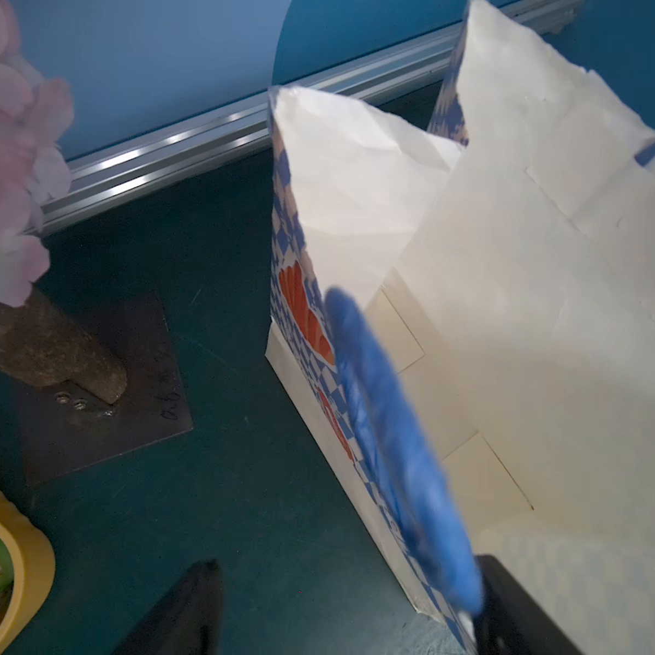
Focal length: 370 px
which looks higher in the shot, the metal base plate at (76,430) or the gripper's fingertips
The metal base plate at (76,430)
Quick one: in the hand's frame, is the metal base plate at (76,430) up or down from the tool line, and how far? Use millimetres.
Down 121 mm
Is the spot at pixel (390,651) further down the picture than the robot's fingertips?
Yes
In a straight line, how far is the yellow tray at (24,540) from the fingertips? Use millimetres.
298 mm
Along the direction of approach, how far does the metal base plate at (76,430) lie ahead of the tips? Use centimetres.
19.9 cm
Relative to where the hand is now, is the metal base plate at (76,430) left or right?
Left
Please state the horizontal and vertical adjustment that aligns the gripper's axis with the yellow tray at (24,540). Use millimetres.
Left 233 mm and down 146 mm
